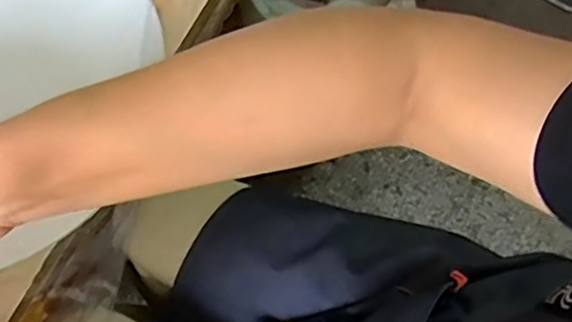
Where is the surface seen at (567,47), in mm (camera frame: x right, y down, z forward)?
(129, -52, 292)

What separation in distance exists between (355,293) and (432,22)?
0.292m

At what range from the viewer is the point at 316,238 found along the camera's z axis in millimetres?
567

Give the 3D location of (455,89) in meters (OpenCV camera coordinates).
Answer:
(0.080, -0.034, 0.299)

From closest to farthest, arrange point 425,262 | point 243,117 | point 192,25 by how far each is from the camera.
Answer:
point 243,117
point 192,25
point 425,262

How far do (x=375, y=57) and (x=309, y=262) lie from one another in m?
0.289

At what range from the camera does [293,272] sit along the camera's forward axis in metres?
0.556

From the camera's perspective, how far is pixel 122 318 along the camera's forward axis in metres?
0.612

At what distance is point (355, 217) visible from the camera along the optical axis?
0.594 meters

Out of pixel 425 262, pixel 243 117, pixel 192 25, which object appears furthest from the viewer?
pixel 425 262

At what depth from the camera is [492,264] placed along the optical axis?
0.548 m

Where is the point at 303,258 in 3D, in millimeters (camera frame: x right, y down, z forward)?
(16, 86, 559)

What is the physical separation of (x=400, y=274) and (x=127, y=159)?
0.328 m

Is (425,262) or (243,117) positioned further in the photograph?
(425,262)

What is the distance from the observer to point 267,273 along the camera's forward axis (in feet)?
1.846

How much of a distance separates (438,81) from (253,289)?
12.93 inches

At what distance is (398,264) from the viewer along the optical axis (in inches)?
21.67

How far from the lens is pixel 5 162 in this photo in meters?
0.258

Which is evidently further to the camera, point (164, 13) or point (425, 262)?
point (425, 262)

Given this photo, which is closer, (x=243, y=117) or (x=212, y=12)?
(x=243, y=117)

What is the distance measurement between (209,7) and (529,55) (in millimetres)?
280

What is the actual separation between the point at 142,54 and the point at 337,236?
239 mm

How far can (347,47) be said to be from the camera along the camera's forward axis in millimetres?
302
